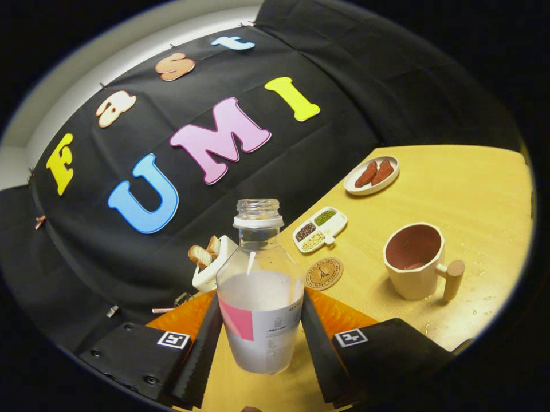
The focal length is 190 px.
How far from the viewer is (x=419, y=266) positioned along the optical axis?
0.697 feet

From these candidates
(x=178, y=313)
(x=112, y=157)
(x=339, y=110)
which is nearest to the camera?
(x=178, y=313)

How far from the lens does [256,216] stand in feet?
0.375

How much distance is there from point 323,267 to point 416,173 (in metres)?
0.455

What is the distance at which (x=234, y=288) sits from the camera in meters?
0.104

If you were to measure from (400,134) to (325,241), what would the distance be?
905mm

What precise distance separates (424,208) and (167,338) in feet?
1.641

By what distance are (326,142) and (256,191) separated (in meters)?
0.434

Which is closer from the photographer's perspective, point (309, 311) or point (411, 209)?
point (309, 311)

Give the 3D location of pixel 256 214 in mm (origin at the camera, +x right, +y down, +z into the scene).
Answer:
(-11, 6, 115)

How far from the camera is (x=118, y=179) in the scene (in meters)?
0.589

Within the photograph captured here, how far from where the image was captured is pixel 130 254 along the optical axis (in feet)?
2.031

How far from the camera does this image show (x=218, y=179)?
0.710m

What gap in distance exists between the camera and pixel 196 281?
37.6 cm

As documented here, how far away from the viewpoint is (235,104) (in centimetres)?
69.9

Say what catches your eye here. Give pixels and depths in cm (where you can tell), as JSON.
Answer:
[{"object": "round coaster", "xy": [324, 273], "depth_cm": 35.9}, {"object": "table", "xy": [465, 189]}, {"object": "cup", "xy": [416, 260], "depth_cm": 21.8}, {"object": "white holder", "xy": [209, 269], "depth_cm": 39.2}, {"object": "bottle", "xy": [260, 286], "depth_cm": 10.2}, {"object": "plate", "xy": [371, 175], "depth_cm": 59.6}]

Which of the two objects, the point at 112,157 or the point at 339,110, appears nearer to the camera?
the point at 112,157

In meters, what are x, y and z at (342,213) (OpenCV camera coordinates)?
(0.197, 0.024, 0.525)
